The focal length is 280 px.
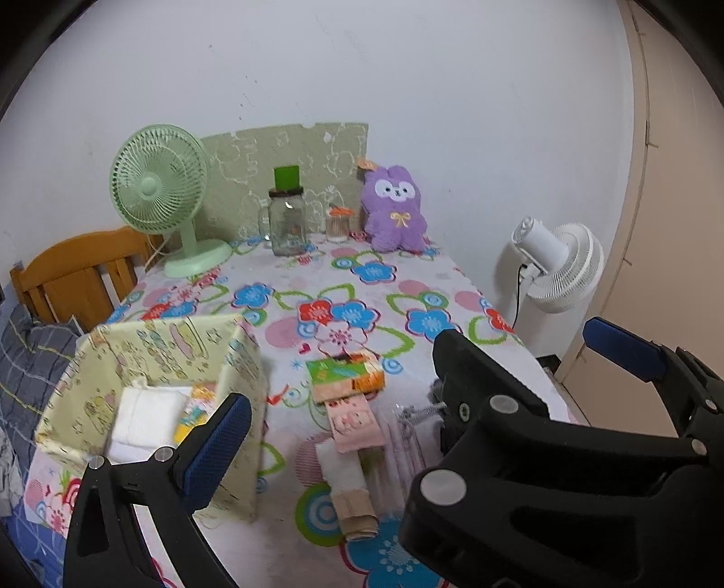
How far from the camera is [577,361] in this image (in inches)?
42.22

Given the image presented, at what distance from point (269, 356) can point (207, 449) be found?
26.1 cm

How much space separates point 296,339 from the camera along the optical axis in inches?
13.84

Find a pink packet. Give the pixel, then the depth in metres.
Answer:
(355, 425), 0.228 metres

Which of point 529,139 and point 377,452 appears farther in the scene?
point 529,139

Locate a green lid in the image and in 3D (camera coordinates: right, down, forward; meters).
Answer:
(287,178), at (-0.152, -0.270, 0.483)

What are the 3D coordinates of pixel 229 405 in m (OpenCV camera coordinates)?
(-0.053, 0.035, 0.095)

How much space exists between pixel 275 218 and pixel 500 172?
624 millimetres

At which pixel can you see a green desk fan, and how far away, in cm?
(159, 199), 36.1 cm

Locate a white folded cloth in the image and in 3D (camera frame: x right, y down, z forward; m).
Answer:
[145, 412], at (-0.217, 0.095, 0.200)

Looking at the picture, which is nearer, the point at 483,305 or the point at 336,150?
the point at 483,305

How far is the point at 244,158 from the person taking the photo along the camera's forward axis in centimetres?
54.5

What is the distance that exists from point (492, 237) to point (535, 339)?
25.02 inches

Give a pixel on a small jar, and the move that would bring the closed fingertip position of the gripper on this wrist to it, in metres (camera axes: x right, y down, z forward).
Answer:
(338, 224), offset (-0.059, -0.243, 0.475)

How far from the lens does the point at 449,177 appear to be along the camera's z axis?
65.4cm

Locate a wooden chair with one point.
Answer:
[77, 276]

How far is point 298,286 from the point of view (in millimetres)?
466

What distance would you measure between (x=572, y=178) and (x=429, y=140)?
22.17 inches

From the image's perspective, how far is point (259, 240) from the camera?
646 mm

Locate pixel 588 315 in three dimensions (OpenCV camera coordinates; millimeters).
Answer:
(1041, -5, 990)

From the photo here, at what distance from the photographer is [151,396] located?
0.22 m

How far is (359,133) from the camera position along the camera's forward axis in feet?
1.84

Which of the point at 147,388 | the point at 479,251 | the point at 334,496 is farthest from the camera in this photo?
the point at 479,251
